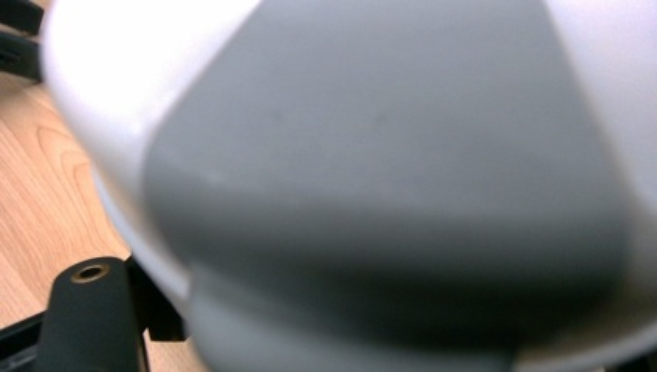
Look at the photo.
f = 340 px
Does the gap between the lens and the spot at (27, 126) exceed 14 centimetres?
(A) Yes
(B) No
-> A
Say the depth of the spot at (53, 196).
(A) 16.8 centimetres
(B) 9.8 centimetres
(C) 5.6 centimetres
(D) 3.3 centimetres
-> A
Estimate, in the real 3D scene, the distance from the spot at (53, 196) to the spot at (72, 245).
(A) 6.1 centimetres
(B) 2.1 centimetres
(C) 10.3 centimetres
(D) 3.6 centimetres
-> D
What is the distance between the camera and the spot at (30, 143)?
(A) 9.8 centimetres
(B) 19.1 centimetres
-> B
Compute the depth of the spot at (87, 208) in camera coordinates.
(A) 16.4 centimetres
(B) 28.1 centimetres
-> A
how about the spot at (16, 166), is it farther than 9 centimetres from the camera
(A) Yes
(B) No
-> A
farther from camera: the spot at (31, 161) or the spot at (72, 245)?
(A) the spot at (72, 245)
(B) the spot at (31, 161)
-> B
